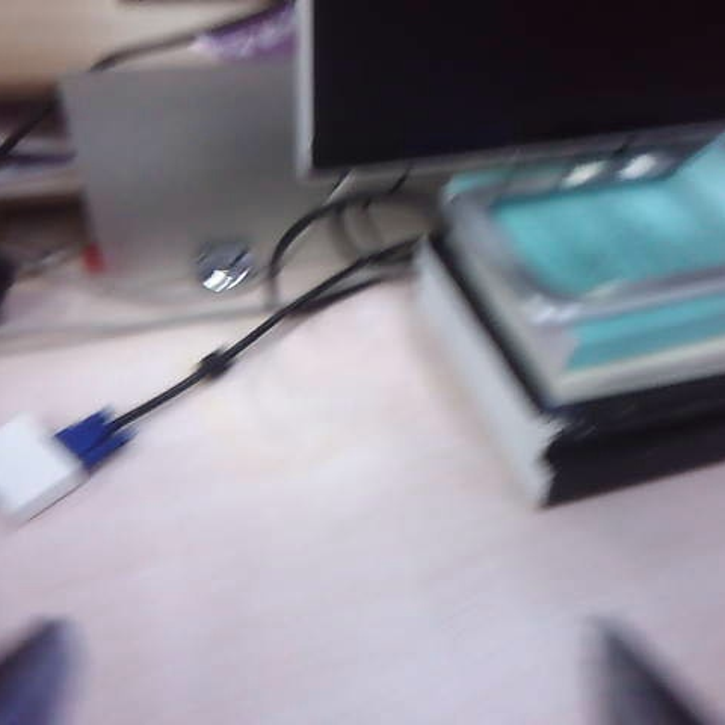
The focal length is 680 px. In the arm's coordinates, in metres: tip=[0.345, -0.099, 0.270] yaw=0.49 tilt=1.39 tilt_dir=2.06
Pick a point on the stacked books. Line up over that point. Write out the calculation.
Stacked books: at (653, 317)
Where the gripper would land: below the image
Error right in the image ~ 0.164 m
Error up in the image ~ 0.282 m
Image right, in the arm's axes = (cos(yaw), sin(yaw)) = (cos(0.49), sin(0.49)) = (0.882, 0.471)
Image up, in the arm's axes = (-sin(yaw), cos(yaw)) = (-0.471, 0.882)
Move = error right * image right + error up * image up = 0.164 * (0.882, 0.471) + 0.282 * (-0.471, 0.882) = (0.012, 0.326) m
New position = tip + move = (0.345, -0.099) + (0.012, 0.326) = (0.357, 0.227) m
Distance to move = sqrt(0.012**2 + 0.326**2) = 0.326 m
Lined up before the move (within 0.02 m)? 0.326 >= 0.02, so no
